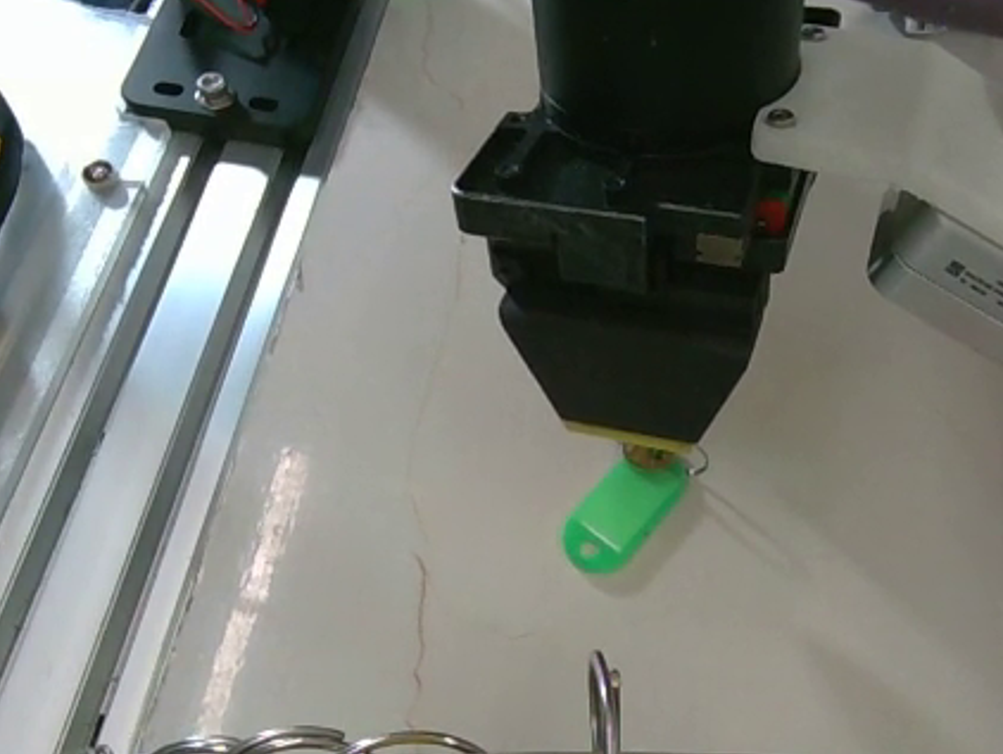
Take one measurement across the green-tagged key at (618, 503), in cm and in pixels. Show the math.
Actual size: about 2.2 cm
Edge pixels: (597, 486), (654, 532)
Size in pixels = sqrt((654 - 597)^2 + (532 - 486)^2) = 73 px
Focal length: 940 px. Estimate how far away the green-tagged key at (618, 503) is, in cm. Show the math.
Depth = focal length * actual size / size in pixels = 940 * 2.2 / 73 = 28.3 cm
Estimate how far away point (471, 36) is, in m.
0.372
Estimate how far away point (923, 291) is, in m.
0.179
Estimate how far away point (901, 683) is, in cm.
27.4
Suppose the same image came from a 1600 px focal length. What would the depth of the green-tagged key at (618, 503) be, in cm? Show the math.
Depth = focal length * actual size / size in pixels = 1600 * 2.2 / 73 = 48.2 cm
